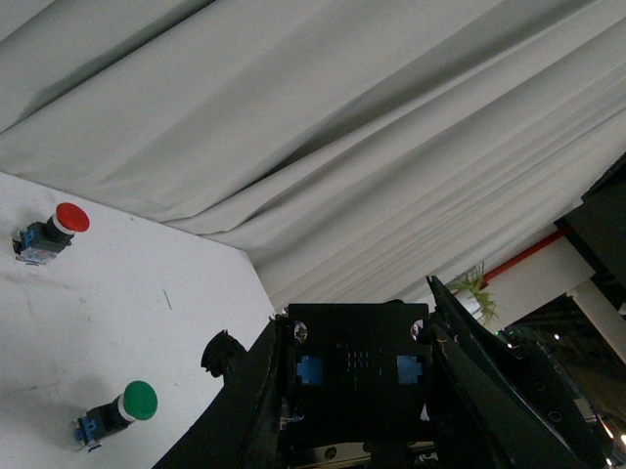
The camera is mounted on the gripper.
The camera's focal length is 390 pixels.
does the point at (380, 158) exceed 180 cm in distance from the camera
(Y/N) N
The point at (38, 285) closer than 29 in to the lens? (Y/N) Y
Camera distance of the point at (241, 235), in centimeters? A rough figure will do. The camera is 89 cm from the point at (241, 235).
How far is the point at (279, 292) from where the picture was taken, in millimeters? I'd say 1102 mm.
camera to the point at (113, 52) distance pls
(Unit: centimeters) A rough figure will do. Roughly 38 cm from the viewpoint.
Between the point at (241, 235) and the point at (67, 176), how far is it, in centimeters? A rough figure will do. Roughly 42 cm in a straight line.
